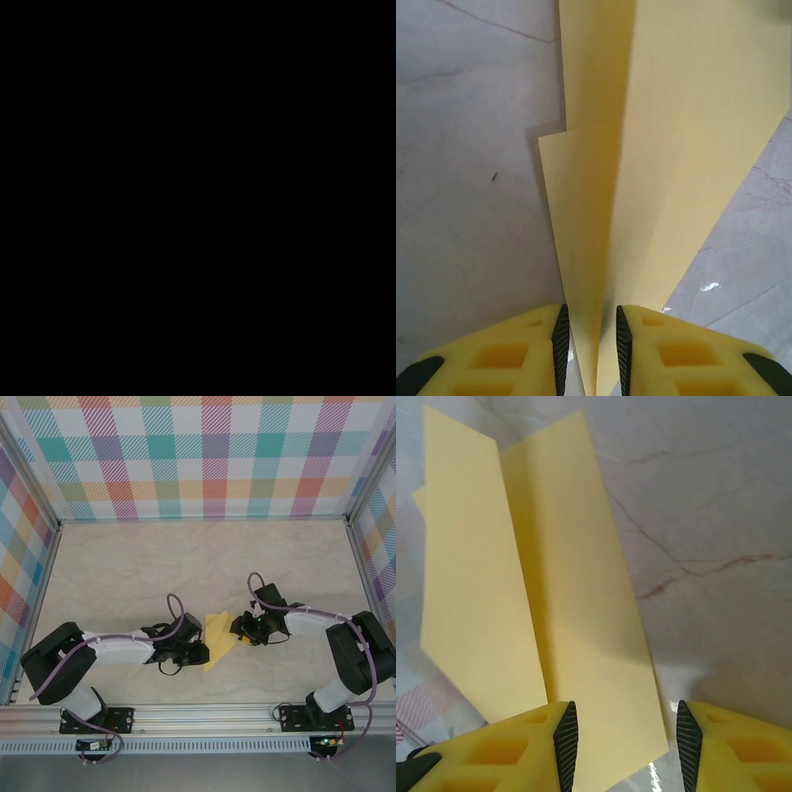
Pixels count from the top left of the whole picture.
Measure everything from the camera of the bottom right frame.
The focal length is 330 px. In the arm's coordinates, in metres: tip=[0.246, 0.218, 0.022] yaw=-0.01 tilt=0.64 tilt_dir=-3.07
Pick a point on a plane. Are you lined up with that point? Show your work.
Plane: pixel (567, 601)
Spot straight below the gripper: (651, 690)
Gap right in the image ≈ -0.033 m
Gap up in the image ≈ 0.021 m
Image right, in the arm's axes = (cos(yaw), sin(yaw)) = (cos(-0.01), sin(-0.01)) = (1.000, -0.010)
Image up, in the arm's axes = (-sin(yaw), cos(yaw)) = (0.010, 1.000)
Move = gap right · image right + gap up · image up = -0.033 · (1.000, -0.010) + 0.021 · (0.010, 1.000) = (-0.033, 0.021) m
New position = tip + move = (0.246, 0.218) + (-0.033, 0.021) = (0.213, 0.239) m
Length of the move = √((-0.033)² + 0.021²) = 0.039 m
Lined up (within 0.02 m)? 0.039 ≥ 0.02, so no
